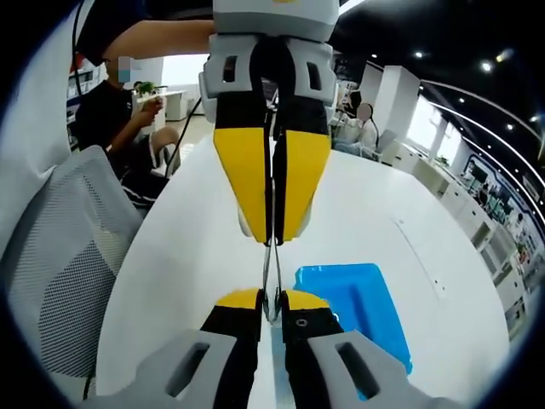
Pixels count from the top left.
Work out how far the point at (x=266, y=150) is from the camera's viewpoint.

About 6.9 centimeters.

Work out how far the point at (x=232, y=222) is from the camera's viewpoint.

About 30.0 centimeters.

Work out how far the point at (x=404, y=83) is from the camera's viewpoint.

About 244.1 centimeters.

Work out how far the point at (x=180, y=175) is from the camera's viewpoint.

About 37.8 centimeters.

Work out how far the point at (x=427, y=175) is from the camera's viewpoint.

About 210.1 centimeters.

